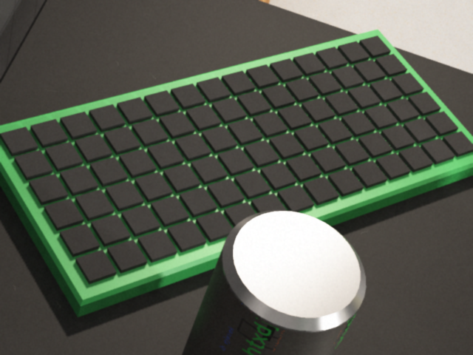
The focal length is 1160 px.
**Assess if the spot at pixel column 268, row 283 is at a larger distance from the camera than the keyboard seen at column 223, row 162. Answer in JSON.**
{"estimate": false}

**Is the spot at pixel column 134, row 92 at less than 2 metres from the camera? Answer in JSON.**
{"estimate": true}

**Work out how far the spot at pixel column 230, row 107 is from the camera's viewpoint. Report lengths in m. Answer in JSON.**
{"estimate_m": 0.72}

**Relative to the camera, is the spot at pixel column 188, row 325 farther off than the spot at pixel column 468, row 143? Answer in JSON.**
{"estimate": false}

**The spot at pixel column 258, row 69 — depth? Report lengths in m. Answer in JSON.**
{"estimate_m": 0.75}

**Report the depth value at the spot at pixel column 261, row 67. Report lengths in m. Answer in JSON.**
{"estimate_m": 0.75}

